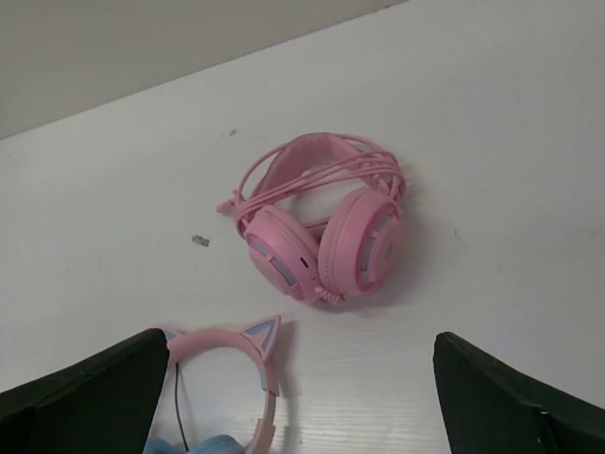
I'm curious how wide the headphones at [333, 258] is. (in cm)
17.6 cm
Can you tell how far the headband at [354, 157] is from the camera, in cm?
48.9 cm
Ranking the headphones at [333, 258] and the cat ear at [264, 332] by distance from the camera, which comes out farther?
the cat ear
